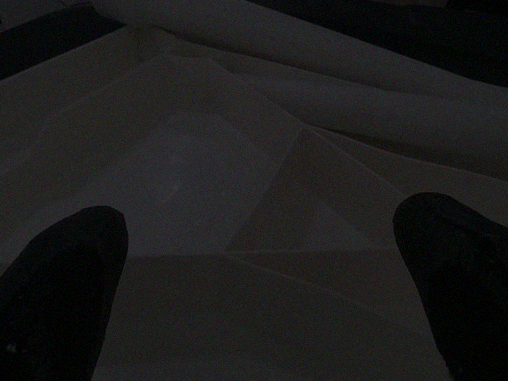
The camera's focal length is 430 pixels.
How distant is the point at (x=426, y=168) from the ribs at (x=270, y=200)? Approximately 9.0 centimetres.
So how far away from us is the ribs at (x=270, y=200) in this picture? It's 21.1 centimetres away.
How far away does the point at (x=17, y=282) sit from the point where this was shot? I'd estimate 6.4 centimetres.
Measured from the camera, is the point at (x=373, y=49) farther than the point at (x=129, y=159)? Yes.
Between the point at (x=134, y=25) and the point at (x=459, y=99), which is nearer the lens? It looks like the point at (x=459, y=99) is nearer.
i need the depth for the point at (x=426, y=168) Its depth is about 23.5 centimetres.
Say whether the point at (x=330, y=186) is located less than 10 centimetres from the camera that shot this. No.
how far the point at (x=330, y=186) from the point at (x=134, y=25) Just about 19.4 centimetres.
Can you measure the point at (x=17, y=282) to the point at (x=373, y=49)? approx 26.5 centimetres
